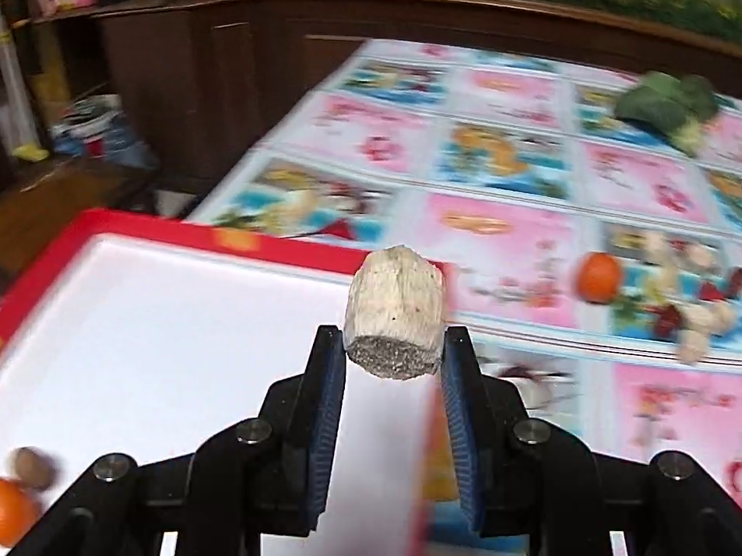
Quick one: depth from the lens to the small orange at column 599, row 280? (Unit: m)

Approximately 0.292m.

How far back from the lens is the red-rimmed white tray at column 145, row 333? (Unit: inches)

Approximately 10.0in.

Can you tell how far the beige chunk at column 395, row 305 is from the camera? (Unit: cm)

Approximately 11.5cm.

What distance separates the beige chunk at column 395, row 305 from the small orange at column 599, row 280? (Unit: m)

Approximately 0.223m.

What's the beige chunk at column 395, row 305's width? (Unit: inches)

Approximately 1.0in.

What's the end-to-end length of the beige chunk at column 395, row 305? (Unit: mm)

Approximately 34mm.

